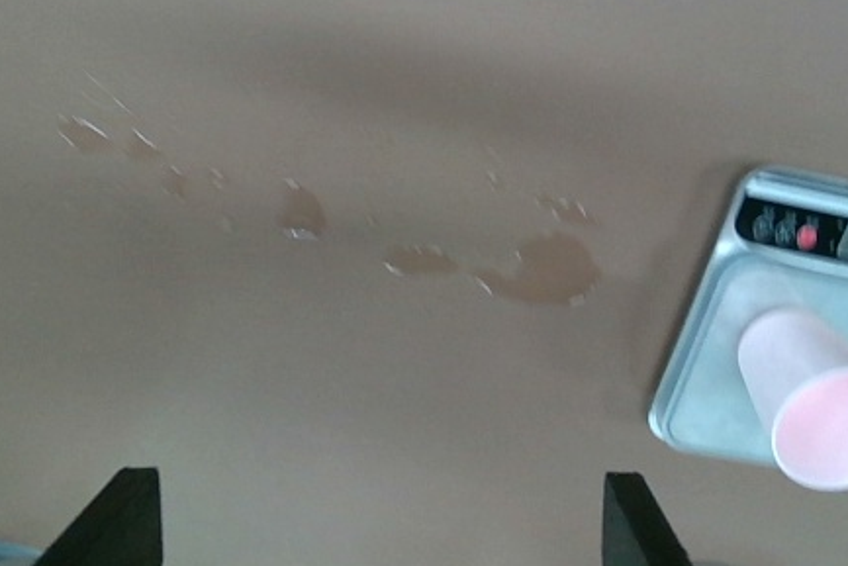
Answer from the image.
The range from the camera to the cup seen at 839,418 is forty centimetres.
The range from the camera to the scale seen at 833,247 is forty-seven centimetres.
Pointing the fingers straight at the scale seen at 833,247 calls for a shift of twenty-six centimetres right and one centimetre up.
For alignment with the cup seen at 839,418, the direction of travel is right.
